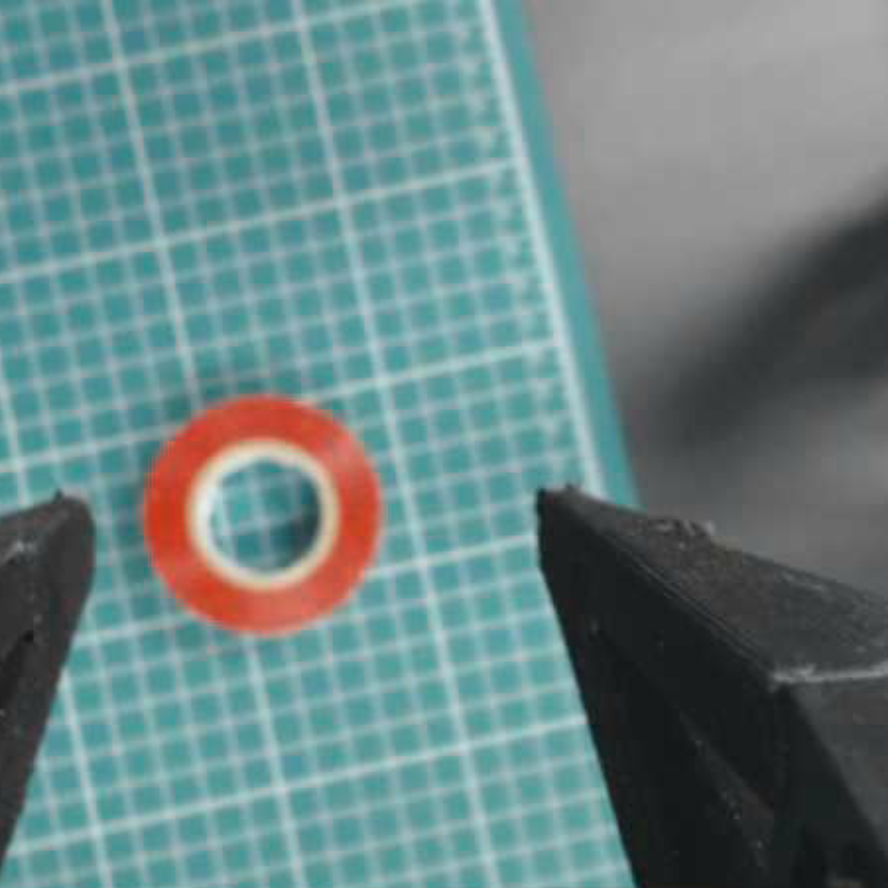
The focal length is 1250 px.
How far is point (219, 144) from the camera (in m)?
0.357
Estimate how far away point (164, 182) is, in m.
0.356
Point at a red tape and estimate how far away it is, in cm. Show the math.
Location: (243, 432)
Opposite edges: (179, 598), (347, 430)
Size in the image = √((347 − 179)² + (598 − 430)²) = 238 px
Actual size ≈ 6.3 cm
Depth = focal length × actual size / size in the image = 1250 × 6.3 / 238 = 33.1 cm
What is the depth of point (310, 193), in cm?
35.6
